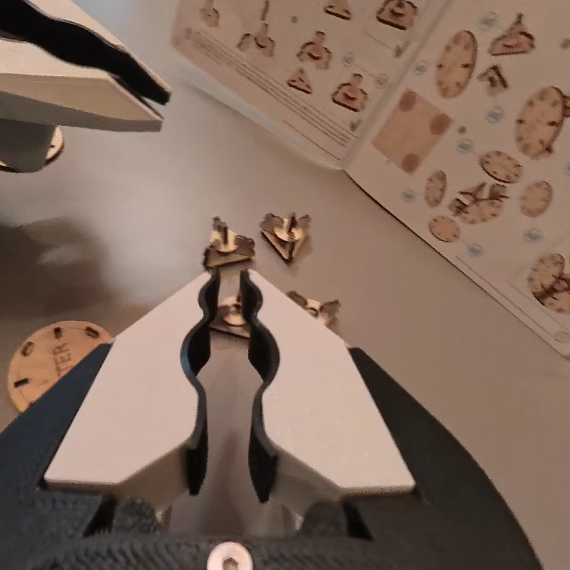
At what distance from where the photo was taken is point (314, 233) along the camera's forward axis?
25.5cm

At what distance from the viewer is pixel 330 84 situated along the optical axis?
0.273 metres

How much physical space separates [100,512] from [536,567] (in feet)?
0.212

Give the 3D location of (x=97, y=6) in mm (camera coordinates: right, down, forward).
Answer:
(-189, -271, 361)

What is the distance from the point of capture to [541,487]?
19.4cm

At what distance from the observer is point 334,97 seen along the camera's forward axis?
275mm

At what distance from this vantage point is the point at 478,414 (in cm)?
20.8

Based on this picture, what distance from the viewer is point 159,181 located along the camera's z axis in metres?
0.253

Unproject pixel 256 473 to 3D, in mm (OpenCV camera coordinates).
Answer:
(-7, 39, 76)

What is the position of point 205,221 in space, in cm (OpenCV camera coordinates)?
(-5.5, -4.0, 24.2)

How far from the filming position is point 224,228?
8.37 inches

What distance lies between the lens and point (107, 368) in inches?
3.18

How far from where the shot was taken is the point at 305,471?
6.6cm
